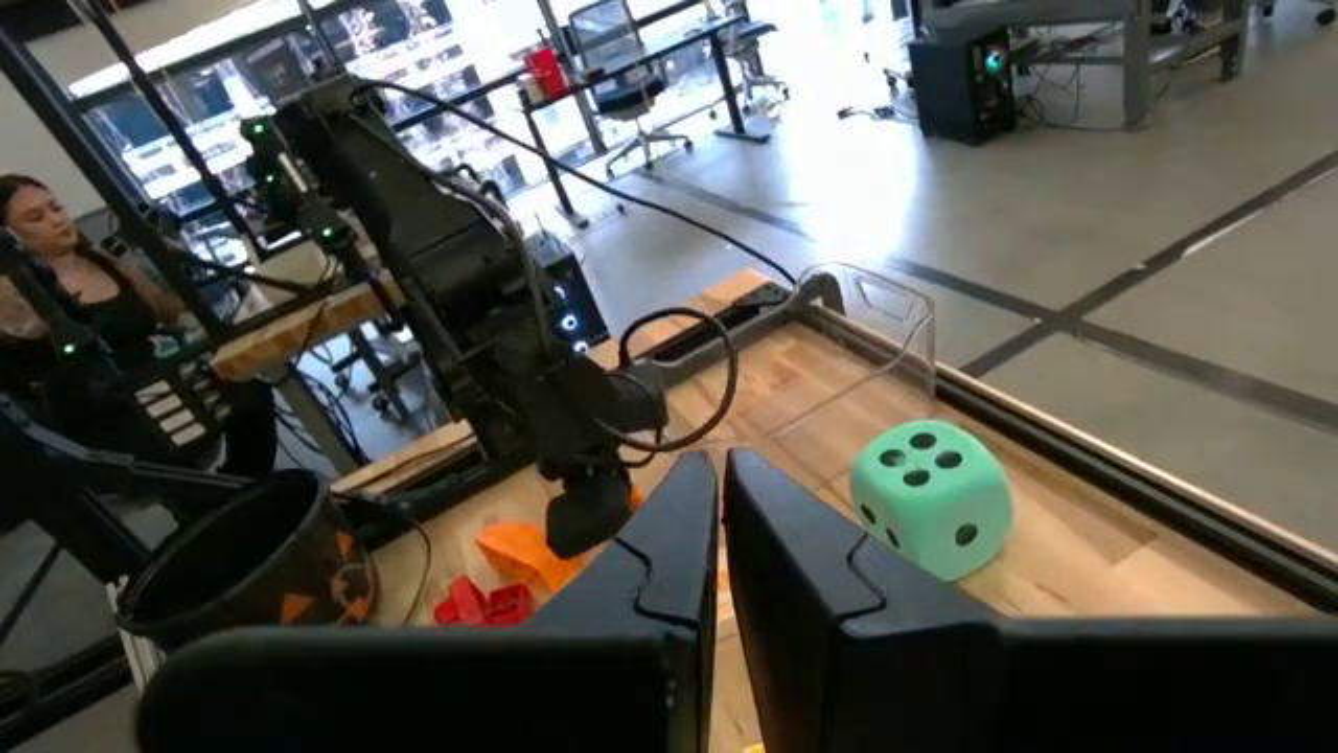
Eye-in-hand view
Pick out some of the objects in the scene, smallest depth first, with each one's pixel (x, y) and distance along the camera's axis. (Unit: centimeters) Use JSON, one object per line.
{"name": "green foam dice", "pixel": [929, 490], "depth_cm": 43.2}
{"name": "black bucket", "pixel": [281, 551], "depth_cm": 52.0}
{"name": "red plastic object", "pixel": [513, 605], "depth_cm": 55.5}
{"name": "red plastic object", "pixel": [465, 603], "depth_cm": 56.3}
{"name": "black computer tower", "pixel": [962, 78], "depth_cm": 324.1}
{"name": "red container", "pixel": [542, 63], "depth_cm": 427.8}
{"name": "office chair", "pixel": [605, 34], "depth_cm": 466.1}
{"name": "office chair", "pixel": [743, 42], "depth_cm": 508.2}

